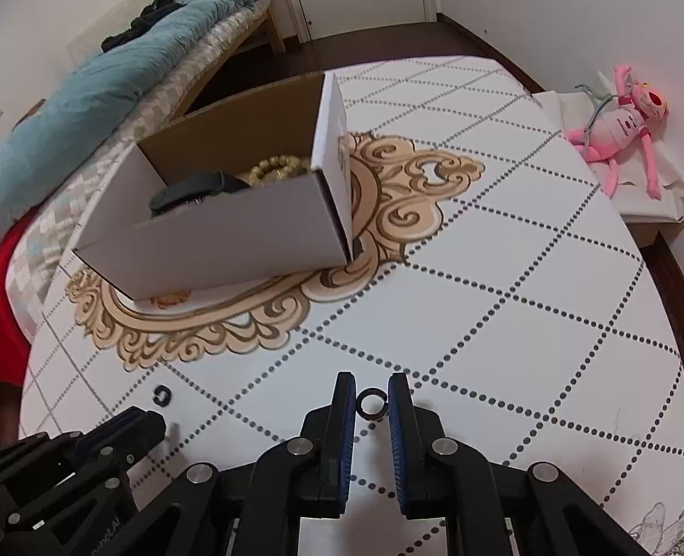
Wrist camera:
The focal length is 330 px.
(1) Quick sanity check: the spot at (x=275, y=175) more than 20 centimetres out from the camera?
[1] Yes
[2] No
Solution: 1
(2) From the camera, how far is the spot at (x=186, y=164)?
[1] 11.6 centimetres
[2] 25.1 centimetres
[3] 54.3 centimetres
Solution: 2
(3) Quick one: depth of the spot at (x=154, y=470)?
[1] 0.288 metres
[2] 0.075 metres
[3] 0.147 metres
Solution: 3
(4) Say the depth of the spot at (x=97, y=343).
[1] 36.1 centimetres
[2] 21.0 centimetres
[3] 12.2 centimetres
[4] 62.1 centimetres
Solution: 2
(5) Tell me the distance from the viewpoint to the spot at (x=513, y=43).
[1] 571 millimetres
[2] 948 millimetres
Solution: 2
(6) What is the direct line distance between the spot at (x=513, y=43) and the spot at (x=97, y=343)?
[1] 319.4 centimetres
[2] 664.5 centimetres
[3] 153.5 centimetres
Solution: 3
